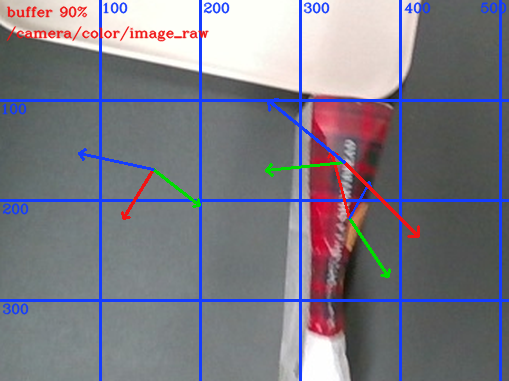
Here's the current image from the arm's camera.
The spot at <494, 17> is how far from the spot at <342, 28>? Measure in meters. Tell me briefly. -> Around 0.109 meters, point to point.
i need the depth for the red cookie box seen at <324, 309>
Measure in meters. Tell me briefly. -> 0.282 meters, roughly.
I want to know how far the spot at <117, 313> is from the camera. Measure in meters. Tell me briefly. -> It's 0.385 meters away.
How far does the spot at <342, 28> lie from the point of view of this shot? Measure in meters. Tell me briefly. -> 0.393 meters or so.
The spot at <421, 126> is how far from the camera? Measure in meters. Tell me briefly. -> It's 0.399 meters away.
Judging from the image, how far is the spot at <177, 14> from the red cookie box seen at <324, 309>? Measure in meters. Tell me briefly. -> approx 0.213 meters
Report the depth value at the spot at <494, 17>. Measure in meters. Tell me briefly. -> It's about 0.403 meters away.
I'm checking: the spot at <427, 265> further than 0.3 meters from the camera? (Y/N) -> Y
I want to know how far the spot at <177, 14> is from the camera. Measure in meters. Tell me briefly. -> Roughly 0.389 meters.
